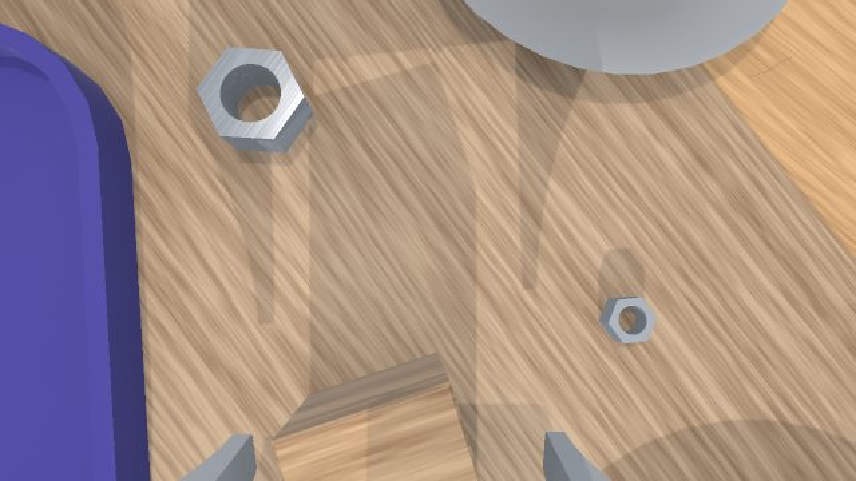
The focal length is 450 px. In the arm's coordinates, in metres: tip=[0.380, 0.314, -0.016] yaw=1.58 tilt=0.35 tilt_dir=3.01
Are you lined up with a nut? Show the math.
Nut: pixel (639, 322)
Going straight down, the gripper lands at: (400, 424)
Offset right in the image ≈ 0.091 m
Offset up in the image ≈ 0.037 m
Image right, in the arm's axes = (cos(yaw), sin(yaw)) = (cos(1.58), sin(1.58)) = (-0.009, 1.000)
Image up, in the arm's axes = (-sin(yaw), cos(yaw)) = (-1.000, -0.009)
Move = offset right * image right + offset up * image up = 0.091 * (-0.009, 1.000) + 0.037 * (-1.000, -0.009) = (-0.038, 0.091) m
Goal = tip + move = (0.380, 0.314) + (-0.038, 0.091) = (0.342, 0.405) m
Distance to move = sqrt((-0.038)^2 + 0.091^2) = 0.099 m
Lined up (within 0.02 m)? 0.099 >= 0.02, so no
